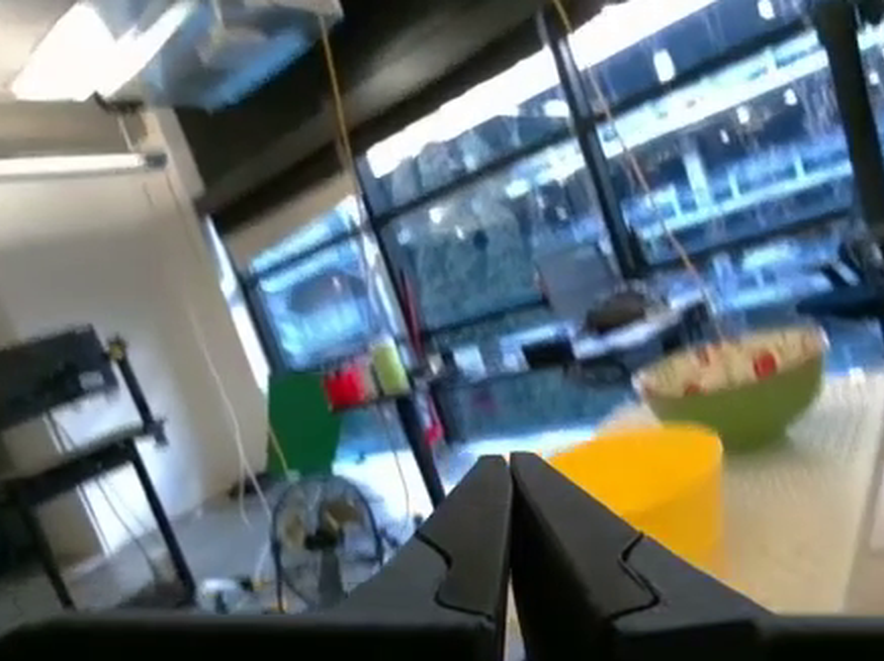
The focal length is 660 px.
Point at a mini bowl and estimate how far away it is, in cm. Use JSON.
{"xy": [735, 385], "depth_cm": 37.9}
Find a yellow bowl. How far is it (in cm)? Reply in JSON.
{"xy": [650, 467], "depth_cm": 35.5}
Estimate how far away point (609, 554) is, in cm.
6.9
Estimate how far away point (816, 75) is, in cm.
270.1
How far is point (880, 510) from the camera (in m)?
0.55
